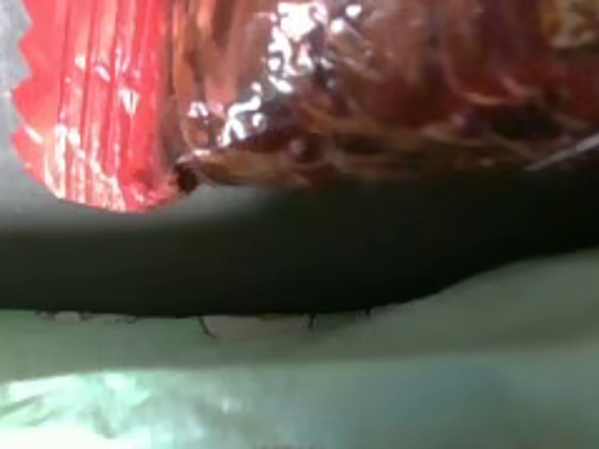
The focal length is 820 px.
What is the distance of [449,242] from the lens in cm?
8.6

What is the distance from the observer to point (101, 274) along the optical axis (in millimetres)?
92

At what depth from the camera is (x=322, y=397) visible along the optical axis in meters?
0.07

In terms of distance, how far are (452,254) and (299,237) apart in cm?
1.6

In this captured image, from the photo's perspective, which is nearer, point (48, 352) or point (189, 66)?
point (189, 66)

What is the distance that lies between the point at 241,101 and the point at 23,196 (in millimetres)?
39

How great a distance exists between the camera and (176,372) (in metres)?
0.08

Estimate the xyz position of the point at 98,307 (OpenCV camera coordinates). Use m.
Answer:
(-0.023, 0.010, 0.094)

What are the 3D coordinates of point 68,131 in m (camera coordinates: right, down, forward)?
(-0.018, -0.007, 0.067)

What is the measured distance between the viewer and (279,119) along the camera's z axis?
5.8 centimetres

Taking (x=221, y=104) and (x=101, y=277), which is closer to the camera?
(x=221, y=104)

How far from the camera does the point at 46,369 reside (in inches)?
3.20

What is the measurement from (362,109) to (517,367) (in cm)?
3.0

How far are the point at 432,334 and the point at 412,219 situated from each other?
1.4 centimetres

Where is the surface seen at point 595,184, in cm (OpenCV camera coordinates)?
(2.9, -0.4, 7.9)

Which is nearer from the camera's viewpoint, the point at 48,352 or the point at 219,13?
the point at 219,13

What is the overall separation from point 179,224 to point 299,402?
0.02 meters

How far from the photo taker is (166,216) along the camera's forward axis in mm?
87

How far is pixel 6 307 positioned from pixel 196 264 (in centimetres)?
2.4

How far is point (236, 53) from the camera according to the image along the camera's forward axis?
0.189 ft

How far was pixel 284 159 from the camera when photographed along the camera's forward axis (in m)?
0.06
